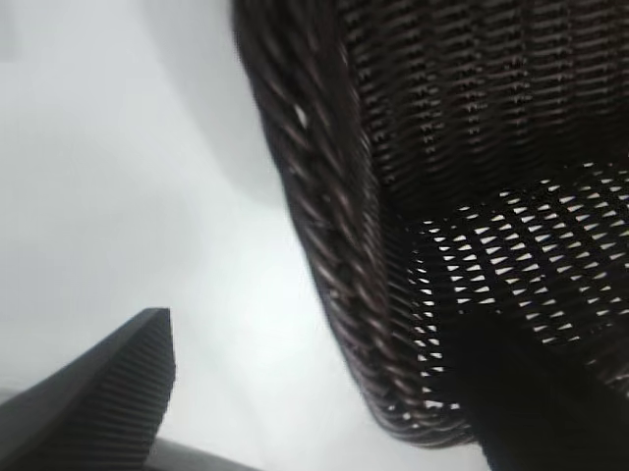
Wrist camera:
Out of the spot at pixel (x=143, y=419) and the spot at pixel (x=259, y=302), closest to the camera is the spot at pixel (x=143, y=419).
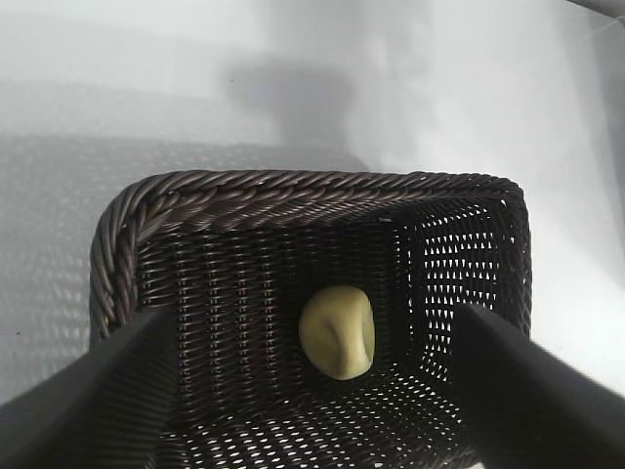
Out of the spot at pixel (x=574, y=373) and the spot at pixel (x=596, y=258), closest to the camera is the spot at pixel (x=574, y=373).
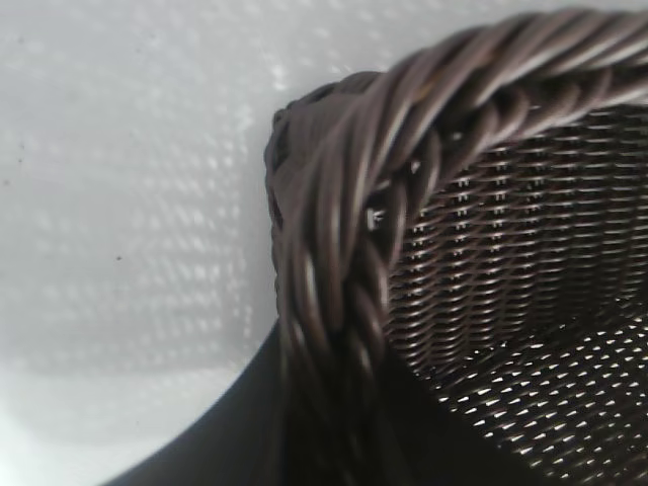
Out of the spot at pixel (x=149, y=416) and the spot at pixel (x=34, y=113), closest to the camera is the spot at pixel (x=34, y=113).
